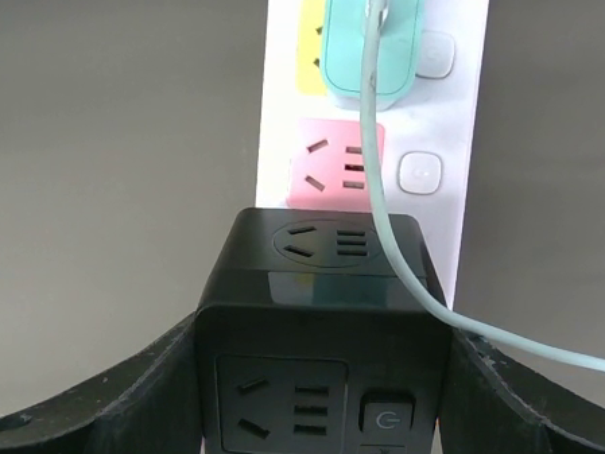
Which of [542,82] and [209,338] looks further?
[542,82]

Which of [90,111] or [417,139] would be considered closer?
[417,139]

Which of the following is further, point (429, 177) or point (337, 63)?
point (429, 177)

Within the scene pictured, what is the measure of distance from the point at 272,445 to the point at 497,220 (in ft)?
0.46

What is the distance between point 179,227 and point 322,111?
0.08m

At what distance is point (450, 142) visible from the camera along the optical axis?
18.9 cm

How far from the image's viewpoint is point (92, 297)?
0.24 meters

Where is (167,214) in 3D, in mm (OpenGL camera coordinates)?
(-57, 5, -230)

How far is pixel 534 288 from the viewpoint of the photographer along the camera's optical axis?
0.22 metres

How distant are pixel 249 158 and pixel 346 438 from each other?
13.1cm

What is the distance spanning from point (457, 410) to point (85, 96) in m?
0.19

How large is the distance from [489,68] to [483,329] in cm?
13.3

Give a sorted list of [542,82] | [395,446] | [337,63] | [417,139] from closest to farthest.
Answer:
1. [395,446]
2. [337,63]
3. [417,139]
4. [542,82]

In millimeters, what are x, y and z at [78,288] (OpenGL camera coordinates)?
(-98, -27, -237)

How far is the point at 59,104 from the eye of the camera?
22.7cm

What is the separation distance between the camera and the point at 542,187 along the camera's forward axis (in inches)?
8.56

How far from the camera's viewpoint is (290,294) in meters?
0.12

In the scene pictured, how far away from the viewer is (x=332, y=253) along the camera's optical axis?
142 millimetres

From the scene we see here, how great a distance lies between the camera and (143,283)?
23.4cm

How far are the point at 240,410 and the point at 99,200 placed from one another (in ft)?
0.46

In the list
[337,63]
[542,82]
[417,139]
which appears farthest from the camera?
[542,82]

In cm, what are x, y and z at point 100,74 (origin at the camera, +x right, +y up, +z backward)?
(-8.3, 6.2, -22.4)

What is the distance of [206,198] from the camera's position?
228 millimetres
